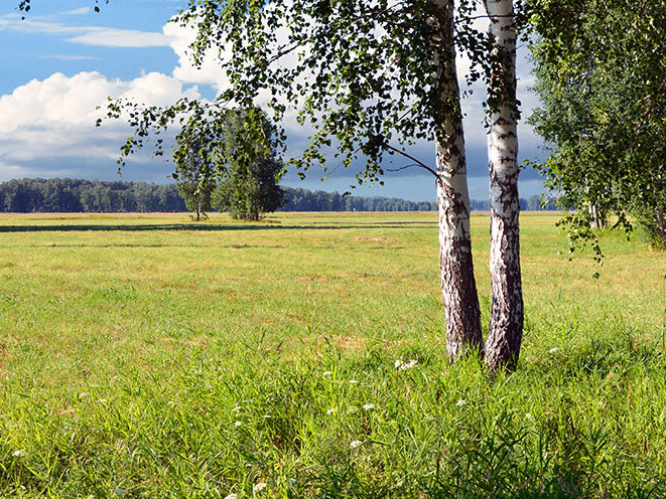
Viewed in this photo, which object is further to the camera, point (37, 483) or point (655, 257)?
point (655, 257)

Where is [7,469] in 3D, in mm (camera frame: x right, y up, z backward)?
(-2427, -1643, -5507)

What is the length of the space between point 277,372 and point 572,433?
290 cm

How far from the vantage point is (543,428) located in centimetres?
510

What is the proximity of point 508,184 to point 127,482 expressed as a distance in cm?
428

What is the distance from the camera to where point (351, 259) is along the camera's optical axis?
34.0 metres

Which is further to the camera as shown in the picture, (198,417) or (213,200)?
(213,200)

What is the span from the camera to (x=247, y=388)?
6.28 m

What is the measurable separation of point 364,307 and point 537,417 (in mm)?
12014

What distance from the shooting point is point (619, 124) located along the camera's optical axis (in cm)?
892

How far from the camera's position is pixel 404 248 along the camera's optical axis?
42.1 meters

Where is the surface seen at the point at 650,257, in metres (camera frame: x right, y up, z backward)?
(15.45, -0.38, -31.87)

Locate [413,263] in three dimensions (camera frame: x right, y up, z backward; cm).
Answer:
(385, -62, -3201)

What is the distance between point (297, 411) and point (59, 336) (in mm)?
9828

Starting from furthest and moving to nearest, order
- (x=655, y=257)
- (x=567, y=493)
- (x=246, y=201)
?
1. (x=246, y=201)
2. (x=655, y=257)
3. (x=567, y=493)

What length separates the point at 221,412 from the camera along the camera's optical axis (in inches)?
236

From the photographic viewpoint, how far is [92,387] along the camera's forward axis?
757cm

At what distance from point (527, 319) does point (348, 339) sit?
362cm

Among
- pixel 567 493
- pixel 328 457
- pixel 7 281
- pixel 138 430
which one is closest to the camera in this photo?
pixel 567 493

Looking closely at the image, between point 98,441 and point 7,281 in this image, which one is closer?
point 98,441

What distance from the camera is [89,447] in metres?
5.78

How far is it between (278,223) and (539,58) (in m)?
70.4

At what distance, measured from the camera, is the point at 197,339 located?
1345 cm
